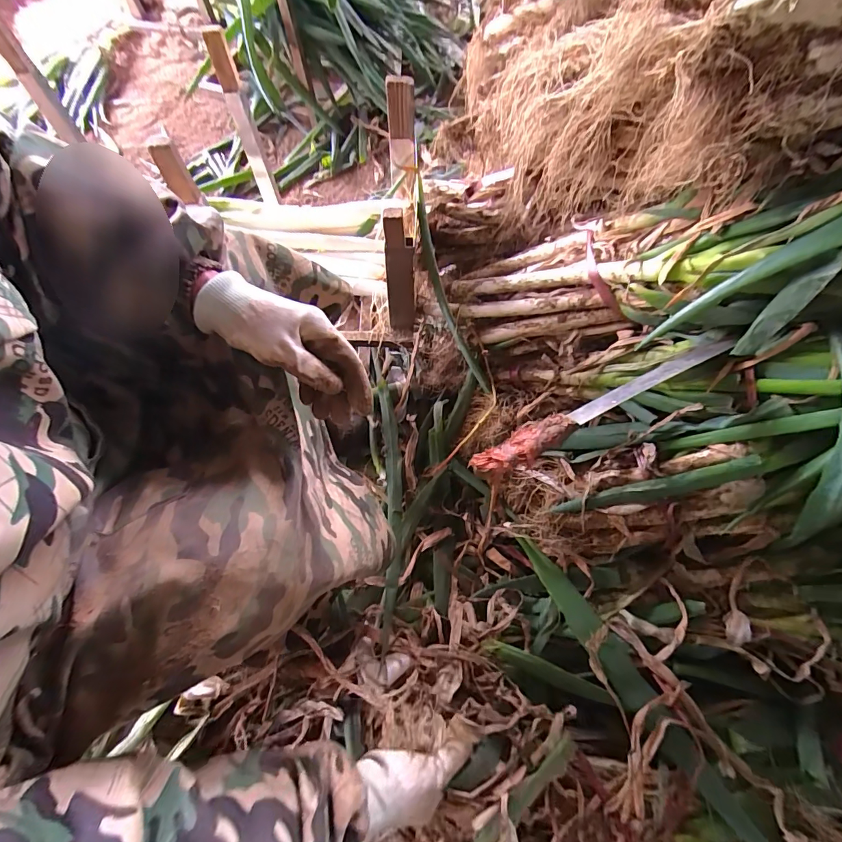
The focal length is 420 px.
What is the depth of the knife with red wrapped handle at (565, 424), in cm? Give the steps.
Opposite edges: (477, 473), (716, 339)
Actual span: about 32.0 cm
Span in pixels = sqrt((716 - 477)^2 + (473 - 339)^2) = 274 px
Depth = focal length * actual span / span in pixels = 420 * 32.0 / 274 = 49.1 cm
